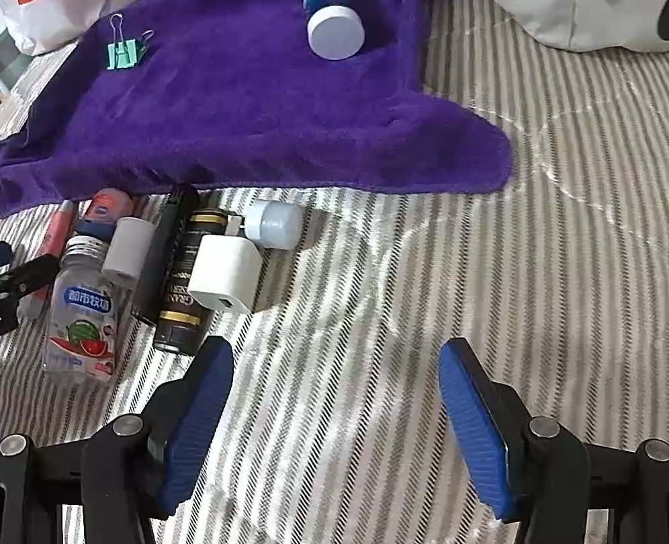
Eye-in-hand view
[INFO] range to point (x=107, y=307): 8 inches
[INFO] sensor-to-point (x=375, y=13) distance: 10 inches
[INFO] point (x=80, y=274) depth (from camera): 8 inches
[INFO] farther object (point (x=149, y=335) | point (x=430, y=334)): point (x=149, y=335)
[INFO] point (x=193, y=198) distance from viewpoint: 9 inches
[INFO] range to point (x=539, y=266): 7 inches
